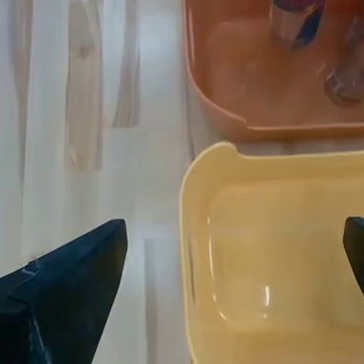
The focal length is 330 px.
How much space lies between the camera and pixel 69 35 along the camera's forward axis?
0.410 meters

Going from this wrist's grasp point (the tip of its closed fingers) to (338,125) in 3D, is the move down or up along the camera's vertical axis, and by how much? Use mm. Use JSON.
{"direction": "up", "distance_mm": 70}

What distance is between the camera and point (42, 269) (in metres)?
0.073

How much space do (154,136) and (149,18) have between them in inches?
6.05

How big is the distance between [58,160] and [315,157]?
273 millimetres

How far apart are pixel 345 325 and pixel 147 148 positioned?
0.280 m

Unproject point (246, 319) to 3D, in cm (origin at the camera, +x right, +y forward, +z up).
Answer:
(6.6, 32.8, -14.0)

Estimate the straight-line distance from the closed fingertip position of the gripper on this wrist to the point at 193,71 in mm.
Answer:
206

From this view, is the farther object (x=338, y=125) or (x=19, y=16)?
(x=19, y=16)

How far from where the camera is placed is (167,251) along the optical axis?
35.2 cm

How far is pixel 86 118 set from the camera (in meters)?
0.388

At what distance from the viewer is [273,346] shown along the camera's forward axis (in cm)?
30.7

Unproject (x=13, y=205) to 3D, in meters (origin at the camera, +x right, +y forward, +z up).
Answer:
(-0.182, 0.374, -0.026)

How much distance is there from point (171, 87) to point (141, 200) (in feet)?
0.450

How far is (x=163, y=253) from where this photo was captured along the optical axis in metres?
0.352

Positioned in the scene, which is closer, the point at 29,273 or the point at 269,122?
the point at 29,273

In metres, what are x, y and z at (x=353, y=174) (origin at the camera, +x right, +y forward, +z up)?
(0.186, 0.339, 0.008)

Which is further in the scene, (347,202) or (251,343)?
(347,202)

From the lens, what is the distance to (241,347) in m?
0.304

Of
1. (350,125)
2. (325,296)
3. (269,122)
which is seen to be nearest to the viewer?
(350,125)

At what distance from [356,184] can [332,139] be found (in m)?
0.057

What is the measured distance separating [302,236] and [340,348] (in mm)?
111

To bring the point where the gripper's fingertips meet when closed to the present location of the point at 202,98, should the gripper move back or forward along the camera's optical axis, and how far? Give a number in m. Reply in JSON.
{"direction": "forward", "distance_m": 0.156}

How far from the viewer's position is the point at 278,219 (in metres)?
0.346

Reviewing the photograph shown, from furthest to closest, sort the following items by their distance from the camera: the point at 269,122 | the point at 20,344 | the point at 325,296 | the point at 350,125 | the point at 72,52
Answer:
1. the point at 72,52
2. the point at 269,122
3. the point at 325,296
4. the point at 350,125
5. the point at 20,344

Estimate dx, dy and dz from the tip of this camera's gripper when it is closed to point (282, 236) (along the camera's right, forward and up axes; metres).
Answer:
(0.088, 0.235, -0.040)

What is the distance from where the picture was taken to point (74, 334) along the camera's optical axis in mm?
75
